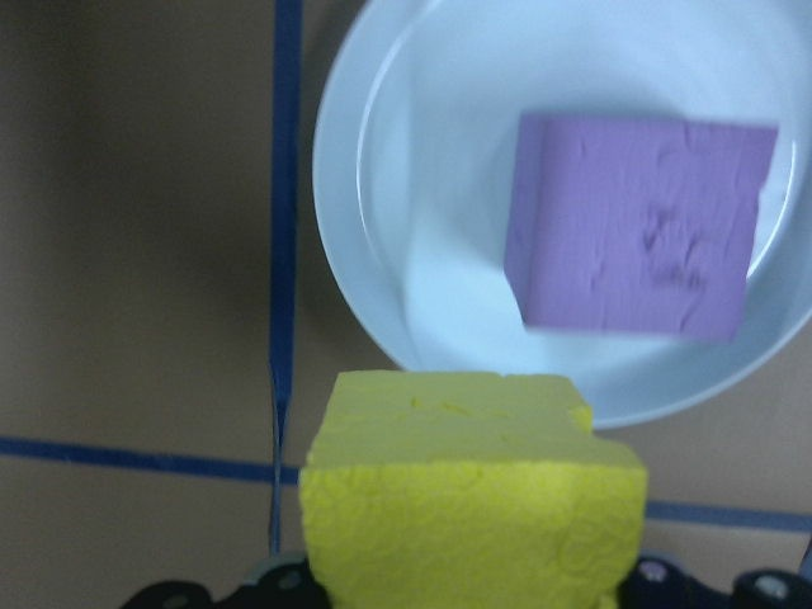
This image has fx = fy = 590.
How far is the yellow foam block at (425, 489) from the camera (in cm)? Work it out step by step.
Real size ≈ 6.2 cm
Endpoints: (300, 489), (646, 489)
Apparent size = 646 - 300 = 346 px
Distance = focal length * real size / apparent size = 590 * 6.2 / 346 = 10.6 cm
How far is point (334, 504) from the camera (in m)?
0.105
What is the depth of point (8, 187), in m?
0.235
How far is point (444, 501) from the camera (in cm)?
10.5
